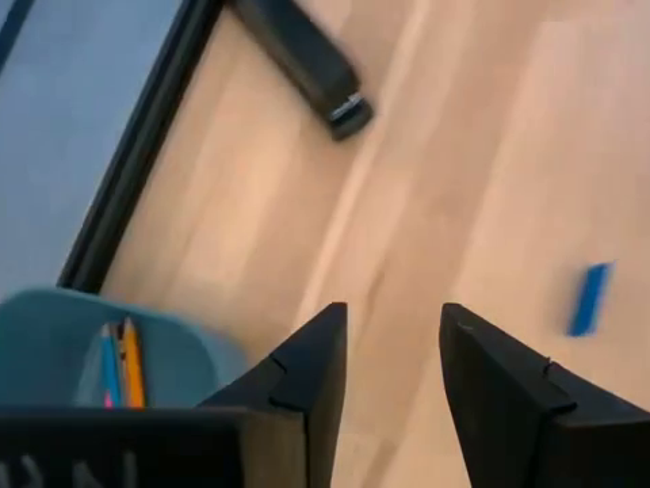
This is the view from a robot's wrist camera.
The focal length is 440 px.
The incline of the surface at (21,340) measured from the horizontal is 79°.
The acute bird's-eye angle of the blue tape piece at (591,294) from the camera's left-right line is 70°.
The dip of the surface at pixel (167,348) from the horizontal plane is 6°.
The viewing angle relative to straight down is 15°.
